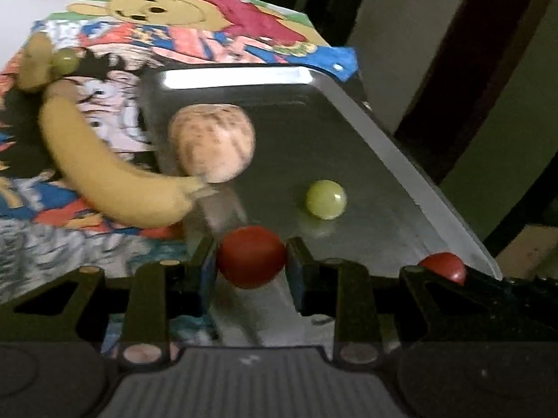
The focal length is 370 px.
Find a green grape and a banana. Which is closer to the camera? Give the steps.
Green grape: at (326, 197), depth ≈ 23.7 cm
Banana: at (137, 197), depth ≈ 18.4 cm
Comparison: 18.4 < 23.7
Closer: banana
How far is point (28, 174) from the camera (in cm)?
20.3
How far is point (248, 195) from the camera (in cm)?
24.6
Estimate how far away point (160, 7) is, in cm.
48.3
